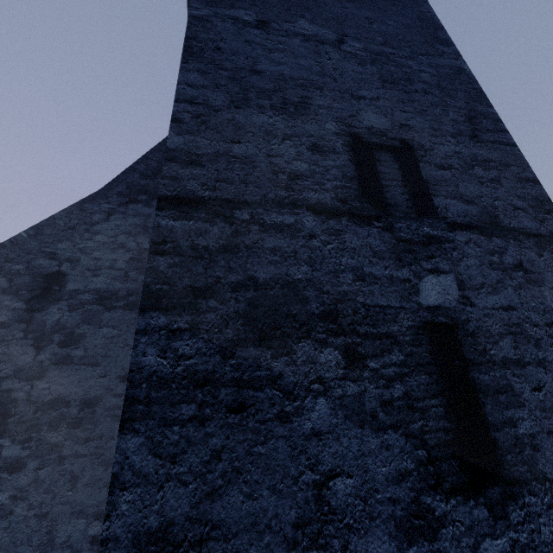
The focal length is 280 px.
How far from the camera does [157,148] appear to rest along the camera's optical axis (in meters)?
5.16

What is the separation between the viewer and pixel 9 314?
11.5 ft

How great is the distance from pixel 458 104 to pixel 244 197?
2787 millimetres

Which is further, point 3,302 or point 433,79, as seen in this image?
point 3,302

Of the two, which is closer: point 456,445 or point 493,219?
point 456,445

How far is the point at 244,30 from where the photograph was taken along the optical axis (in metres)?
2.75

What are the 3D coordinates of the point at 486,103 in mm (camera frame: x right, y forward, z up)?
(2373, 3119, 1954)

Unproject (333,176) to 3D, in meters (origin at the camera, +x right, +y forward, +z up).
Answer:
(0.43, 2.10, 0.76)

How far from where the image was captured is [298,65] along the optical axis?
105 inches

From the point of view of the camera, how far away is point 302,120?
232 centimetres

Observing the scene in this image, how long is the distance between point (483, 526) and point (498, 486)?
206mm

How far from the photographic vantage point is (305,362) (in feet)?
4.75

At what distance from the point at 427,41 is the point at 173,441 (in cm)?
498

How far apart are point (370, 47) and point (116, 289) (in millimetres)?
4392

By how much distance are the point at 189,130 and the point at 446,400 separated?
2389mm

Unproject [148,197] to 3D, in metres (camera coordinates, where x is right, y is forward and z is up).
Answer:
(-2.16, 4.66, 1.33)

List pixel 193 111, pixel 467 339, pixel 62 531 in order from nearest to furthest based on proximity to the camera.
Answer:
pixel 467 339 → pixel 193 111 → pixel 62 531

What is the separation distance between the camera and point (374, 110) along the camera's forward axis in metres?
2.60

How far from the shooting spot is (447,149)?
2561 millimetres

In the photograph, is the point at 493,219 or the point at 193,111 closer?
the point at 193,111

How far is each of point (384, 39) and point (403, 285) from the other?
3.29 metres

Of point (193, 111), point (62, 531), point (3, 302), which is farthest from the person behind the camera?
point (3, 302)

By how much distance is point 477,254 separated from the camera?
205 cm
